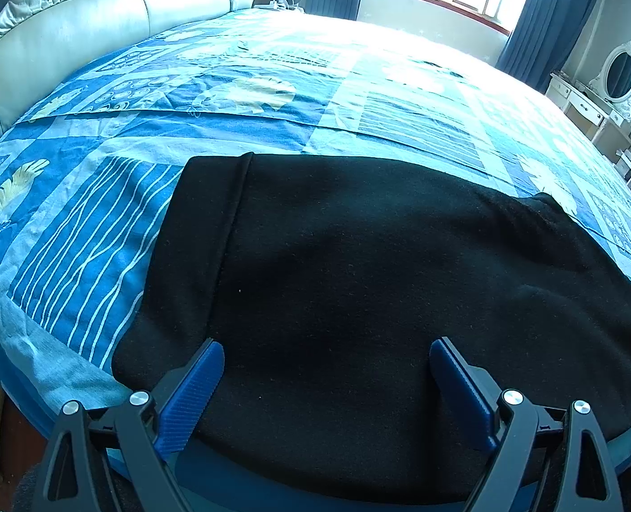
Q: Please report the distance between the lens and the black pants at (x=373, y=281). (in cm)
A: 13.0 cm or so.
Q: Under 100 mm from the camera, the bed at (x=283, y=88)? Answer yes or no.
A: no
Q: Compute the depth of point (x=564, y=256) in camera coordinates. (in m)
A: It's about 0.153 m away.
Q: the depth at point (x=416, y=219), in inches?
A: Its depth is about 5.8 in.
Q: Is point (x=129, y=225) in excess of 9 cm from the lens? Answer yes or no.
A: yes
